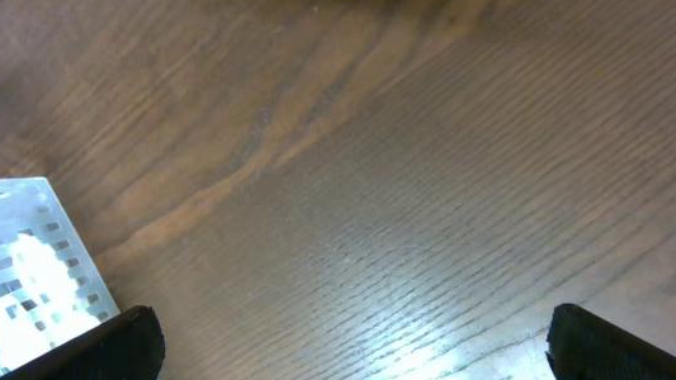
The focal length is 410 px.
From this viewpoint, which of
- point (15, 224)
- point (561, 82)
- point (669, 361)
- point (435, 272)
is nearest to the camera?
point (669, 361)

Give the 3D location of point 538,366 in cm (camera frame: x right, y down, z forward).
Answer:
(11.6, 10.3, 23.5)

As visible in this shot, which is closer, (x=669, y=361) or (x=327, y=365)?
(x=669, y=361)

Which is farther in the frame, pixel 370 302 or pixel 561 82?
pixel 370 302

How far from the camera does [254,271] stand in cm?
26.2

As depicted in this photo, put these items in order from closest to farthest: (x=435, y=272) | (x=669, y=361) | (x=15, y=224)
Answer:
1. (x=669, y=361)
2. (x=435, y=272)
3. (x=15, y=224)

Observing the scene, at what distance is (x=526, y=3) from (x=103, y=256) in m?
0.303

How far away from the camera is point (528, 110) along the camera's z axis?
0.215 metres

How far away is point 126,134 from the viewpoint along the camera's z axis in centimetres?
26.5

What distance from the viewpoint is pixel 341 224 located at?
245mm

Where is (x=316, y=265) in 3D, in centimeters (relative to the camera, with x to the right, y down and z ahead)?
(-1.3, 4.6, 25.3)

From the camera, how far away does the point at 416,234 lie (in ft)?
0.779

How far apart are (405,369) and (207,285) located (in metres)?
0.137

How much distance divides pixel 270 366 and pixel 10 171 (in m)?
0.224

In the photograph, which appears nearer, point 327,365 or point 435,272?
point 435,272

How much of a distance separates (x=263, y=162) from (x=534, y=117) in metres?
0.155

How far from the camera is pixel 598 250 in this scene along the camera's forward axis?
8.60 inches

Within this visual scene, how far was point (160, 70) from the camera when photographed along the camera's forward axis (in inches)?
9.98

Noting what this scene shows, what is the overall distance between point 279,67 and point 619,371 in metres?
0.214

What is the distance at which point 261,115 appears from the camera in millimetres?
245

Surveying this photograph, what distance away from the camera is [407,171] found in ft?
0.764

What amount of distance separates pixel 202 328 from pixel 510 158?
0.727 ft

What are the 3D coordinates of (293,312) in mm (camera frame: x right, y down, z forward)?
(-28, 77, 261)
